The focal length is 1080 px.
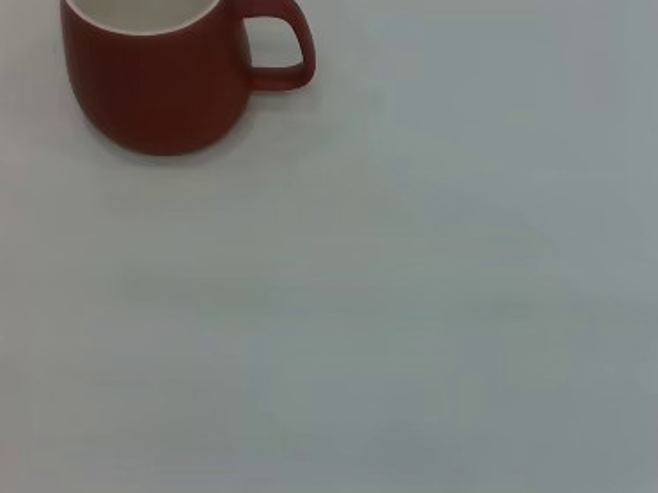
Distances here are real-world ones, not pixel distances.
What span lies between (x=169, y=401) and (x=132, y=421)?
0.062ft

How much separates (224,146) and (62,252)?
10.2 centimetres

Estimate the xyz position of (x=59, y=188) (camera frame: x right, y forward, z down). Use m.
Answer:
(-0.139, 0.579, -0.029)

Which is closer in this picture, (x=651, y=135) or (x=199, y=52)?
(x=199, y=52)

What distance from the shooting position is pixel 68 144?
594 mm

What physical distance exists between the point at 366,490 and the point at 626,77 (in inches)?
11.36

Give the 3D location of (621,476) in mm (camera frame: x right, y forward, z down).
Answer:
(134, 483, 106)

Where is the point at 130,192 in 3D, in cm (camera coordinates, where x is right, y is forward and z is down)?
(-10.3, 57.6, -2.8)

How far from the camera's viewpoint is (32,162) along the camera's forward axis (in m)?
0.588

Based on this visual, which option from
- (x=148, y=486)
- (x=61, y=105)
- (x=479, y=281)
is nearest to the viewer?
(x=148, y=486)

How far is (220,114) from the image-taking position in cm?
57.2

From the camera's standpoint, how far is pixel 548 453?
490 millimetres

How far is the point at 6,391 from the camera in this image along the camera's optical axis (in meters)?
0.516

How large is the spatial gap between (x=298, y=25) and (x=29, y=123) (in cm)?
15.7

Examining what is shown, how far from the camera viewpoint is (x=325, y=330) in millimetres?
529

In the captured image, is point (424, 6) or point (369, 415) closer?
point (369, 415)

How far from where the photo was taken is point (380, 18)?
0.641 meters

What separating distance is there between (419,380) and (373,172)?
125 mm

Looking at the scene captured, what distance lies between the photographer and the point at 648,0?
645 mm

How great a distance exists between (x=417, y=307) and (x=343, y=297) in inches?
1.48

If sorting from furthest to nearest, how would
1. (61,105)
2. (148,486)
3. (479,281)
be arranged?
(61,105), (479,281), (148,486)

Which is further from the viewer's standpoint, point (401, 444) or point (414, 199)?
point (414, 199)

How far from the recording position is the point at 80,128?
1.968ft
